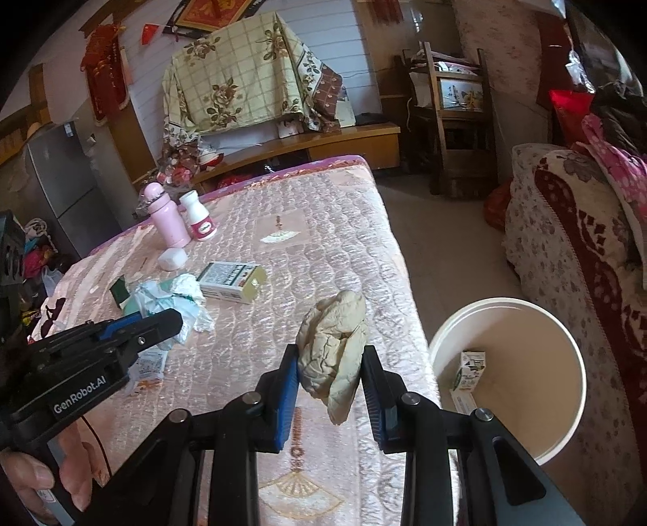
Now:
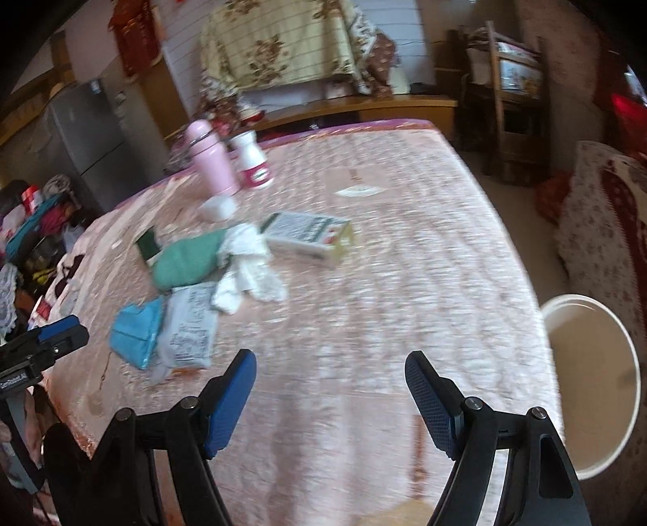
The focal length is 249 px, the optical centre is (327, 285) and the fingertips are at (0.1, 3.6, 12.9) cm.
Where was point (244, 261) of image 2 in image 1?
[185, 303]
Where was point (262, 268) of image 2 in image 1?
[198, 307]
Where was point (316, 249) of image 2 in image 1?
[234, 291]
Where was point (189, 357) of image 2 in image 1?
[148, 371]
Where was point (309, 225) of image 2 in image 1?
[231, 271]
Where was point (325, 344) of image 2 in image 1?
[237, 358]
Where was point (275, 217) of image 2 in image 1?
[209, 266]
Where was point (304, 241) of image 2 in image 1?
[226, 285]
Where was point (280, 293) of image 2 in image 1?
[210, 325]
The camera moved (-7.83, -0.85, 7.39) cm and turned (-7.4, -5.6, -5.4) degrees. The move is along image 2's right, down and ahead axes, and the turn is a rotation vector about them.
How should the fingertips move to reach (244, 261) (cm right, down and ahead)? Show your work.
In image 1: (185, 303)
Lens distortion: too large to triangulate
Depth by eye ≈ 24.6 cm
Right of the camera ≈ -8.6 cm
Down from the camera ≈ -2.4 cm
Offset = (right, down, depth) - fingertips = (-8.6, -2.4, 24.6) - (0.1, 3.6, 12.9) = (-8.7, -6.0, 11.7) cm
Would the fingertips close on that exact spot? no
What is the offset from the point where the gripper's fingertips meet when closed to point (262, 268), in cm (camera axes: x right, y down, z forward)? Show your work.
In image 1: (198, 307)
Lens distortion: too large to triangulate
Depth by eye ≈ 24.8 cm
Right of the camera ≈ -6.7 cm
Down from the camera ≈ -1.8 cm
Offset = (right, down, depth) - fingertips = (-6.7, -1.8, 24.8) - (0.1, 3.6, 12.9) = (-6.8, -5.4, 11.9) cm
Would the fingertips close on that exact spot? no
